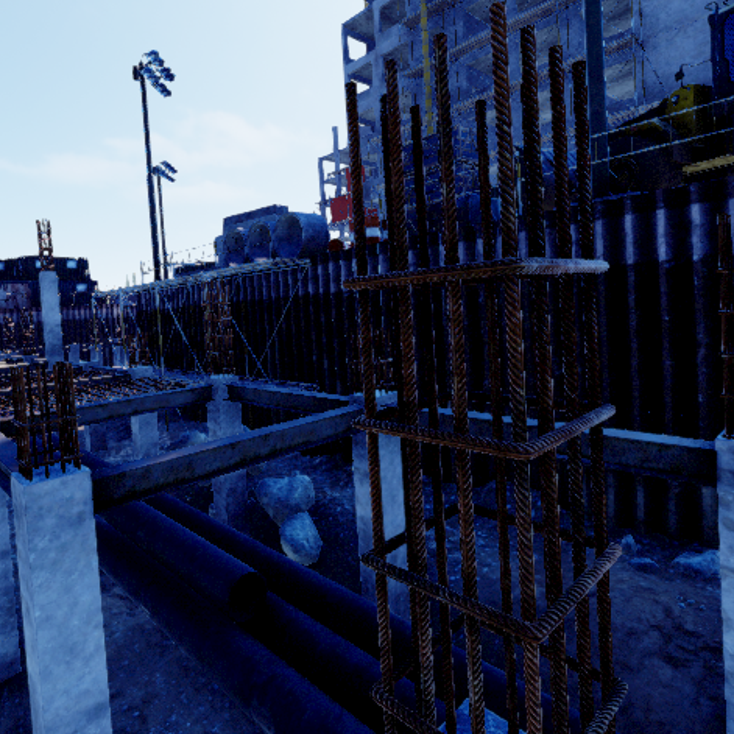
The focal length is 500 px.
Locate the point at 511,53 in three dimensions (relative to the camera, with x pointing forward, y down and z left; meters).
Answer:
(33.95, -21.84, -9.94)

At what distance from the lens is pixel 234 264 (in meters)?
19.8

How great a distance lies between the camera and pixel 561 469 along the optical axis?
11.0 metres

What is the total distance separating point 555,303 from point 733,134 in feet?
16.6

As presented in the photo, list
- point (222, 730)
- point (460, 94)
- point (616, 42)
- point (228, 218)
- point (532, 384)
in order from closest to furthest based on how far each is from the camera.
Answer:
point (222, 730)
point (532, 384)
point (228, 218)
point (616, 42)
point (460, 94)

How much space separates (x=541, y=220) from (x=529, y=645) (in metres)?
0.96

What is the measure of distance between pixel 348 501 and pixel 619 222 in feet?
28.0

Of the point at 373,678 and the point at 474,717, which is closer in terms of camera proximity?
the point at 474,717

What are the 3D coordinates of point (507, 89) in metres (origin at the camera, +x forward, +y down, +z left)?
(1.05, -0.60, -0.30)

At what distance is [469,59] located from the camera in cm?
3600

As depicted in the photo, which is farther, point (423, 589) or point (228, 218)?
point (228, 218)

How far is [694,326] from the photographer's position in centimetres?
907

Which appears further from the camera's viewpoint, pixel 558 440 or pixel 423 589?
pixel 423 589

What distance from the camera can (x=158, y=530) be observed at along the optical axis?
344 inches

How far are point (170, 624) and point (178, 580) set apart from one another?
89 centimetres

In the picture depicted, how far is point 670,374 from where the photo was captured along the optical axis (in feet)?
30.9

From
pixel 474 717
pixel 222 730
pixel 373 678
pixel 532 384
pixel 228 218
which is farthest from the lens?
pixel 228 218

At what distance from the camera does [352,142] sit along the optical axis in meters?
1.35

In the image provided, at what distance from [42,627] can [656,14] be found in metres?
38.0

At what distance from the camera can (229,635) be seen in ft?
22.7

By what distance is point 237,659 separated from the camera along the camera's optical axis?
6.52 metres

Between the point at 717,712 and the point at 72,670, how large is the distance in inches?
288

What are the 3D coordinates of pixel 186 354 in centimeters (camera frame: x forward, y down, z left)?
(2192, -61, 825)
